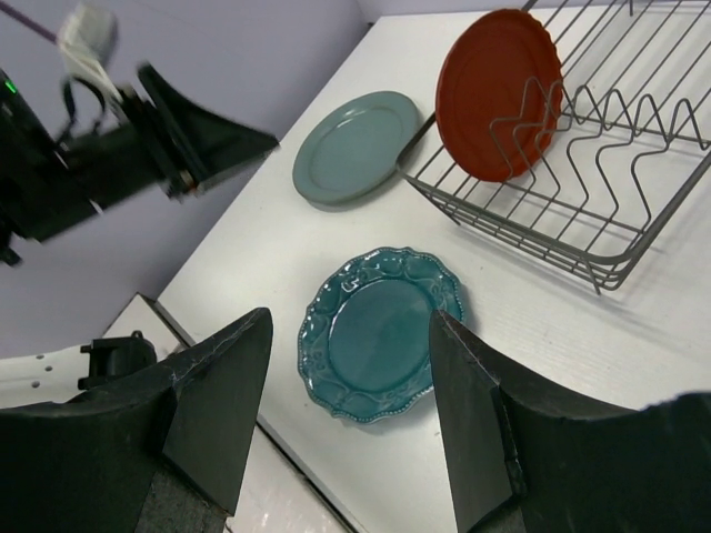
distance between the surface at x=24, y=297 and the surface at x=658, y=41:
943 mm
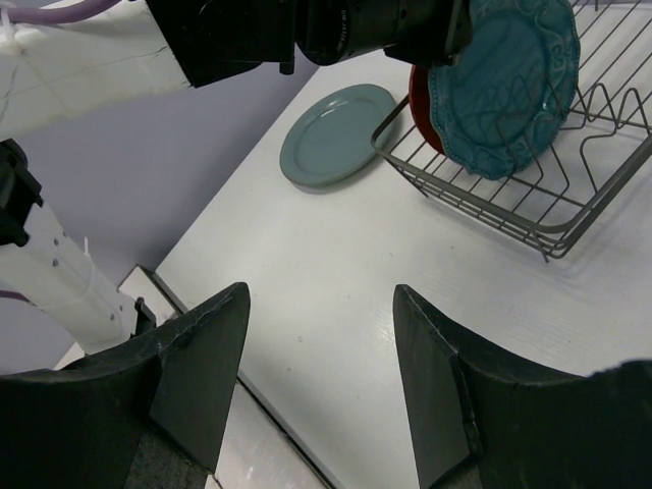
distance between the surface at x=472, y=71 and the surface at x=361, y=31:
209 mm
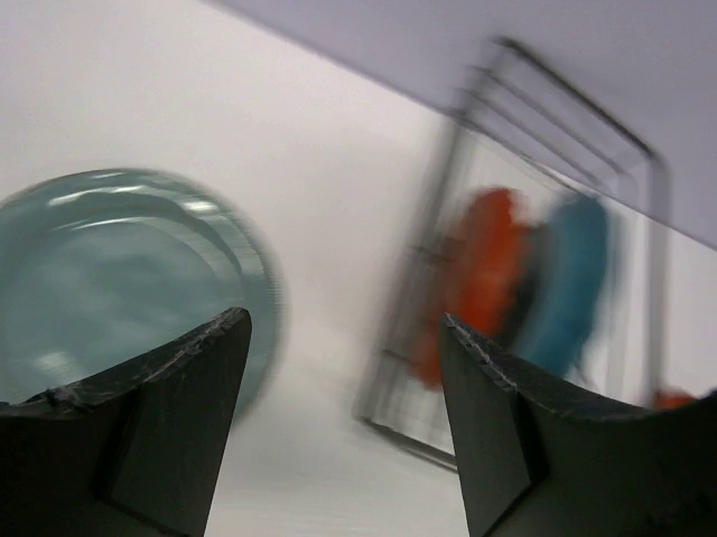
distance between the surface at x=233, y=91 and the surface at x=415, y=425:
362 mm
